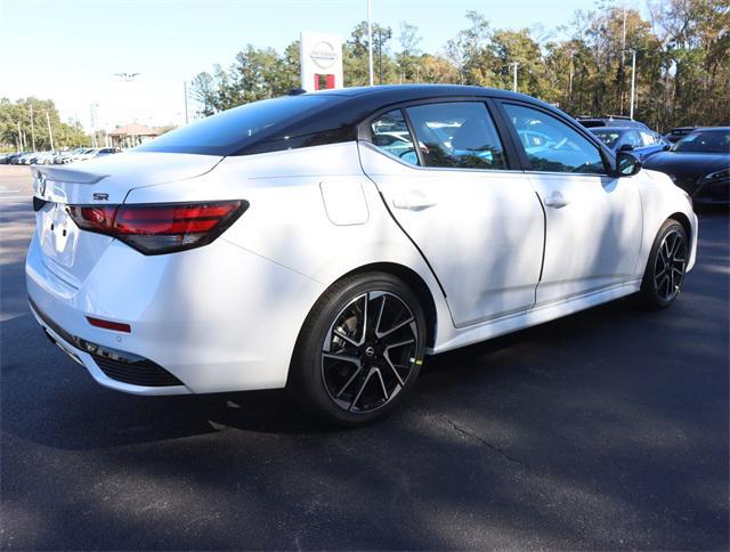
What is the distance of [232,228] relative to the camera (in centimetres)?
232

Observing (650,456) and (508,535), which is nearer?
(508,535)

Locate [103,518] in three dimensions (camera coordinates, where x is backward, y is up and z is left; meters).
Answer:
(-2.23, -0.88, 0.95)

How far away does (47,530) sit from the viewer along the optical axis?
7.08 ft

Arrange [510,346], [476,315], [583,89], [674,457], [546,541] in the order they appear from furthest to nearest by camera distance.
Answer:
[583,89], [510,346], [476,315], [674,457], [546,541]

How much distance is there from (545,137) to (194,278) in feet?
7.88

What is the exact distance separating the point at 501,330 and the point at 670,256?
2.06m

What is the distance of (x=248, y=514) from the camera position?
223 cm

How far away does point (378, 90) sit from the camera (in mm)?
3107

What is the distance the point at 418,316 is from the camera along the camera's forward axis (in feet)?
9.68

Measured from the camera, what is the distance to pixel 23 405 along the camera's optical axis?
3.16 meters

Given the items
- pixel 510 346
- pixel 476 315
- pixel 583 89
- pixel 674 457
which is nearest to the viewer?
pixel 674 457

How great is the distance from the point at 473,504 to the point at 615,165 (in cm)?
265

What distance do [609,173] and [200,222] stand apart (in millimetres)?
2812

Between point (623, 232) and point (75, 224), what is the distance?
3278 millimetres

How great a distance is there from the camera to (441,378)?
11.6 feet

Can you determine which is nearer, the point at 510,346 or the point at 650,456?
the point at 650,456

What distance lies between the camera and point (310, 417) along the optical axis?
279 cm

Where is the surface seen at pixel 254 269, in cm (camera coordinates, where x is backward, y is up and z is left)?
(-237, 2, 43)

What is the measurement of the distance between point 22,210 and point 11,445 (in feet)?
39.9

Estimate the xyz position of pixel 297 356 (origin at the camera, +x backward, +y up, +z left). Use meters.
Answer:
(-2.59, -0.34, 0.29)

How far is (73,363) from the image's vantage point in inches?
147

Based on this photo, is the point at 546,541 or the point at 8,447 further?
the point at 8,447
